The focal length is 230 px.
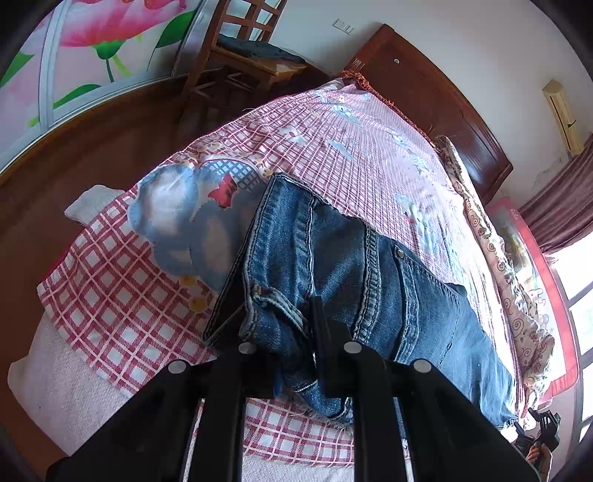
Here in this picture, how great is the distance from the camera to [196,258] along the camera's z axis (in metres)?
0.131

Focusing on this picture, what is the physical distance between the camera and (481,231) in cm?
83.8

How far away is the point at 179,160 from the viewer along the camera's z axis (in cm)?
15.6

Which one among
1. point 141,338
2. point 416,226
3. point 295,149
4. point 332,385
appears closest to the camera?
point 332,385

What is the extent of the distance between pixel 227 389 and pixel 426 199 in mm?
639

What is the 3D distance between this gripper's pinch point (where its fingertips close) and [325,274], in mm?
31

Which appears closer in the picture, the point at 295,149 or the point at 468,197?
the point at 295,149

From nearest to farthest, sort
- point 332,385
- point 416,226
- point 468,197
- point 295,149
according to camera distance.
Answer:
point 332,385
point 295,149
point 416,226
point 468,197

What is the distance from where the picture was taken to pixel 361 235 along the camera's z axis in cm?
18.5

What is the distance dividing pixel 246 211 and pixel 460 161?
1699 millimetres

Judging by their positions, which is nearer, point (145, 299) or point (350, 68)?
point (145, 299)

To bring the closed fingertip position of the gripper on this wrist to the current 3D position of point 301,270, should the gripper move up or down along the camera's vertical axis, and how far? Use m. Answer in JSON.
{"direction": "up", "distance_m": 0.022}

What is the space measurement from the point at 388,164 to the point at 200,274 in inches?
20.64

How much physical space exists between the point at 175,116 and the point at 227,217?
109.7 cm

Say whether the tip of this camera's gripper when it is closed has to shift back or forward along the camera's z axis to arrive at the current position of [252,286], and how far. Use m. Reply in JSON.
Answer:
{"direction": "back", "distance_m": 0.019}

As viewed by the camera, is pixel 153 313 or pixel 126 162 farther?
pixel 126 162

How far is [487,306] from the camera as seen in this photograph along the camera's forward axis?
475 mm

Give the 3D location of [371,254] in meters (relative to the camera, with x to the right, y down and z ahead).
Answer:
(0.059, 0.004, 0.174)

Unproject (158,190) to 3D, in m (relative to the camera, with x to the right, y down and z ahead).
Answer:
(-0.095, -0.041, 0.134)

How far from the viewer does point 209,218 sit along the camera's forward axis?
5.81 inches

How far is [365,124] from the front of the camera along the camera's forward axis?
665 mm

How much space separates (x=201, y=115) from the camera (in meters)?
1.033

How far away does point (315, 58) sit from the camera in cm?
139.0

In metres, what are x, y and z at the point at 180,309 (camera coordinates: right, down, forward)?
(-0.064, 0.033, 0.112)

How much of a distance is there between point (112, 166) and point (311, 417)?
97.6cm

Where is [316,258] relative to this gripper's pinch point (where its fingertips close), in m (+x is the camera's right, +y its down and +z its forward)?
(0.014, -0.028, 0.022)

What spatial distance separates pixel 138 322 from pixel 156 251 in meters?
0.043
